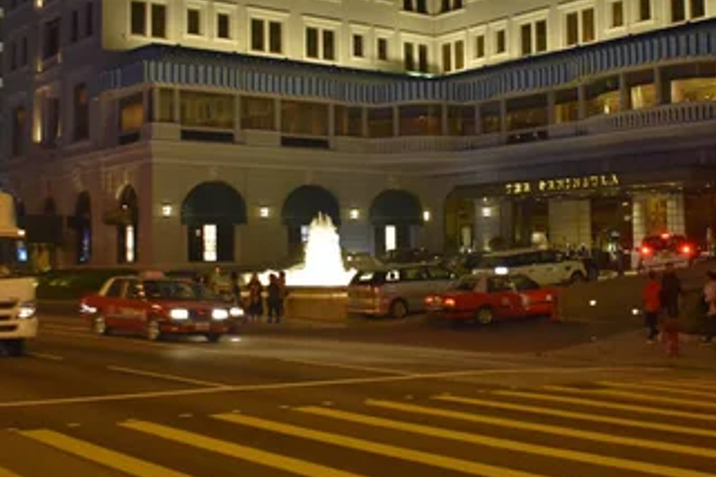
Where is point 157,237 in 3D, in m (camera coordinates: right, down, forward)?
(-9.89, -0.07, 54.83)

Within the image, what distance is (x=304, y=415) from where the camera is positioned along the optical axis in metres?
14.2

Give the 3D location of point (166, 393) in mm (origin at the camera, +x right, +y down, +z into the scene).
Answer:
(-2873, 2322, 16731)

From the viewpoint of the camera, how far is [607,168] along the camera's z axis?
177 feet

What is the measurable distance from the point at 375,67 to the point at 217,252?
16853 mm

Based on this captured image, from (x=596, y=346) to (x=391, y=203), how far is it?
3651 centimetres

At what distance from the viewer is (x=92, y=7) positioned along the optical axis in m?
59.1

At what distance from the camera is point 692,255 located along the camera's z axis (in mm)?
41439

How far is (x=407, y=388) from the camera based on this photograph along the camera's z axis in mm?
17417

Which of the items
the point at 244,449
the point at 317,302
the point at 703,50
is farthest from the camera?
the point at 703,50

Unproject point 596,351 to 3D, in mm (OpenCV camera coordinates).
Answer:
(5662, 2671, 26008)

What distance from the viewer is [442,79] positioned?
63213 millimetres

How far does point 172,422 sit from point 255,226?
148 feet

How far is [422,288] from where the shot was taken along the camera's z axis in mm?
36630

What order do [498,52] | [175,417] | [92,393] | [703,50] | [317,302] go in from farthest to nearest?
[498,52]
[703,50]
[317,302]
[92,393]
[175,417]

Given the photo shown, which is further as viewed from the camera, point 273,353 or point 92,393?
point 273,353

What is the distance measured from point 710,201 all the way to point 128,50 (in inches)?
1206

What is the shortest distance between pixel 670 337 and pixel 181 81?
36257 millimetres

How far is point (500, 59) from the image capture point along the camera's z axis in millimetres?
66115

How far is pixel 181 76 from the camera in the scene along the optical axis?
181ft

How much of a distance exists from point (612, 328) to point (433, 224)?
3353cm

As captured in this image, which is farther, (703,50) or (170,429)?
(703,50)

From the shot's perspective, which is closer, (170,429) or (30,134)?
(170,429)
